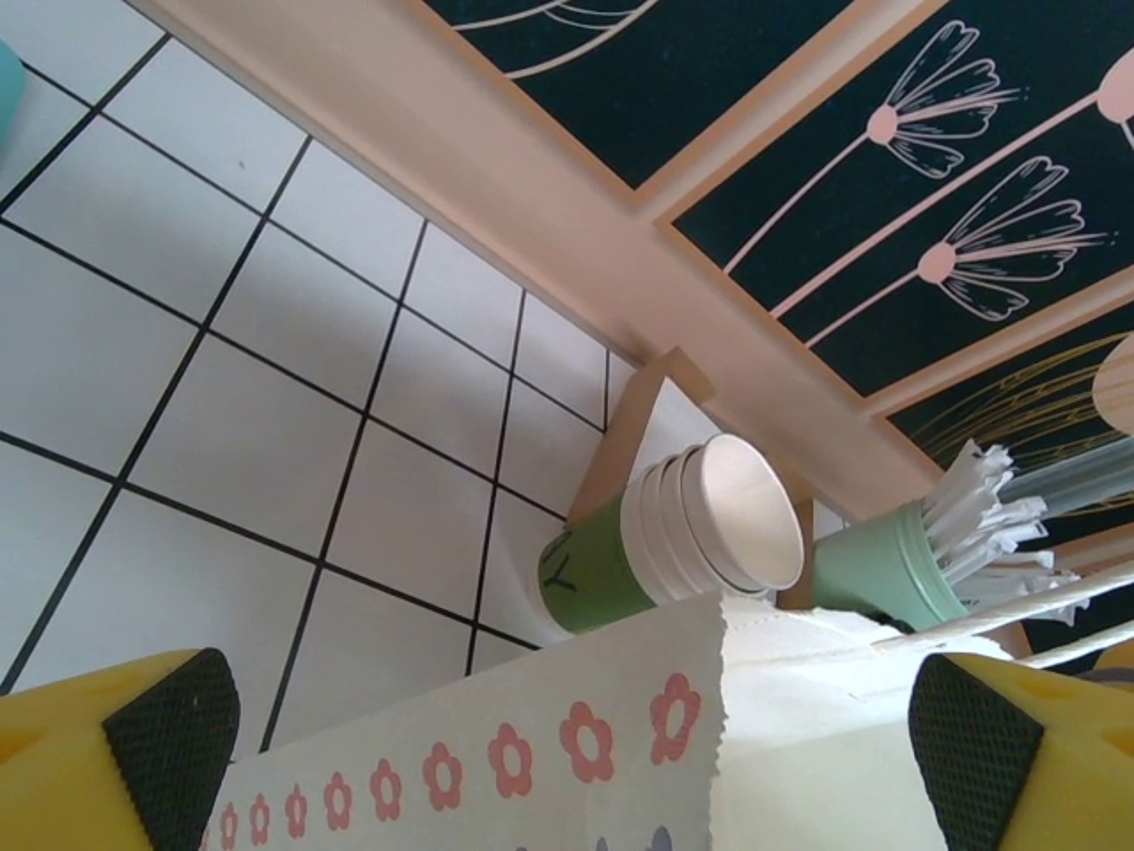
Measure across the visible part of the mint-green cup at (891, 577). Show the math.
True span: about 10.1 cm
Edge pixels: (819, 606), (935, 560)
Apparent span = sqrt((935 - 819)^2 + (606 - 560)^2) = 125 px
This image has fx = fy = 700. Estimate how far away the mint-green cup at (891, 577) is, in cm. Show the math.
Depth = focal length * true span / apparent span = 700 * 10.1 / 125 = 56.6 cm
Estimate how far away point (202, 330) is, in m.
0.37
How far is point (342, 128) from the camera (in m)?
0.52
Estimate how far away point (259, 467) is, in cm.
36.2
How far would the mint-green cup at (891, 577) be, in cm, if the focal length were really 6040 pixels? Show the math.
Depth = focal length * true span / apparent span = 6040 * 10.1 / 125 = 488.0 cm
